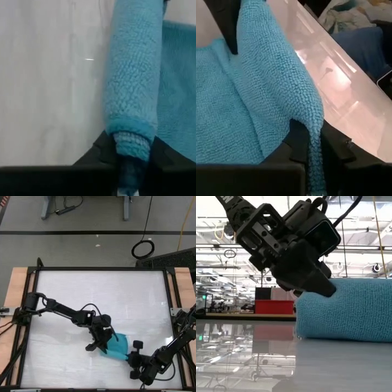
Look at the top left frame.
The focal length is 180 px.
fingertips to the rolled ridge seen at (130, 142) - 3.9 cm.
required end effector move to reach the thick ridge seen at (134, 70) - 0.1 cm right, then 3.8 cm up, then 0.9 cm back.
